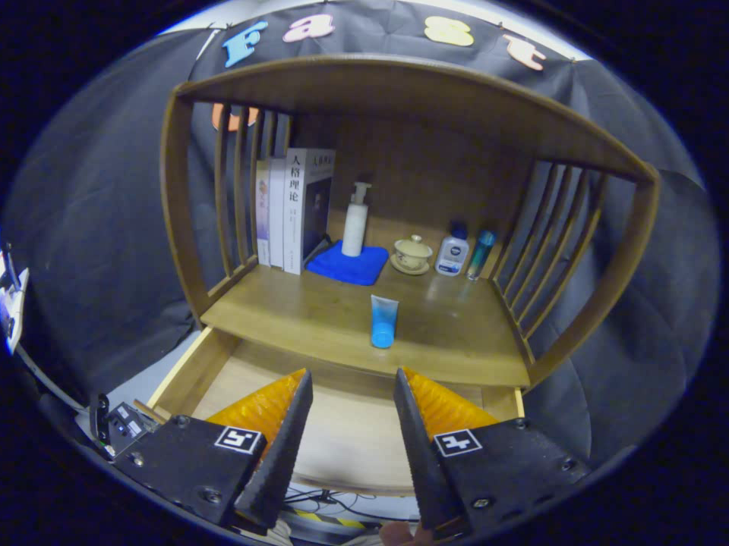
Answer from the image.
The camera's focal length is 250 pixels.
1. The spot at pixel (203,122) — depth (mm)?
659
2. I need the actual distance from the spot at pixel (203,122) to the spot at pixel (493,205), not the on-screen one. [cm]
114.6
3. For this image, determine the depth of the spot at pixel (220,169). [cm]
28.4
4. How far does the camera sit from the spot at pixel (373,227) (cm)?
56.3
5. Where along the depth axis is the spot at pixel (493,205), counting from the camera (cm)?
47.2
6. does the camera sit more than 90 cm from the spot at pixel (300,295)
Nope.
